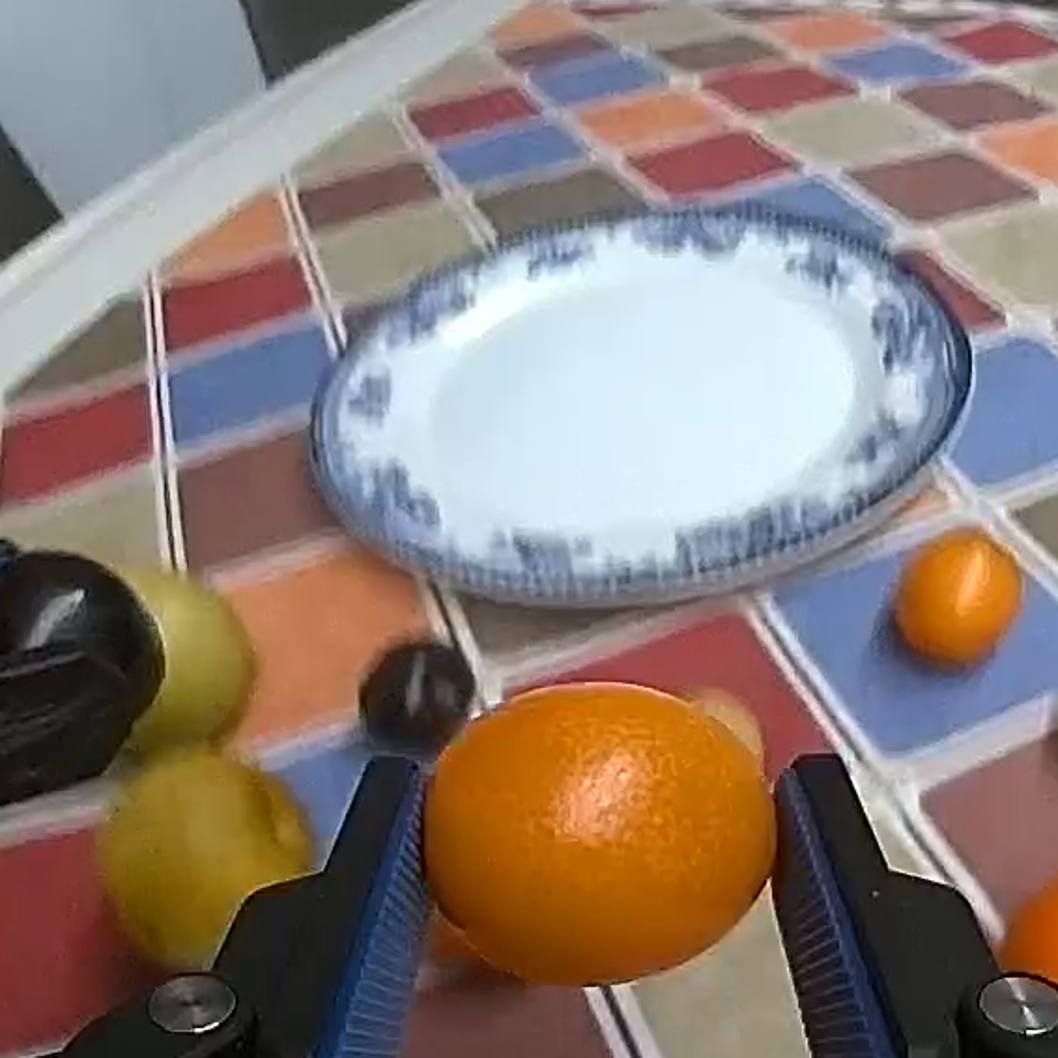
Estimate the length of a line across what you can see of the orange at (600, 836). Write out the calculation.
Real size ≈ 3.0 cm
Opposite edges: (600, 681), (600, 986)
Apparent size = 986 - 681 = 305 px
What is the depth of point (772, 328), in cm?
40.1
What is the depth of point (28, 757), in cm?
12.3
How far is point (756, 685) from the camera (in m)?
0.28
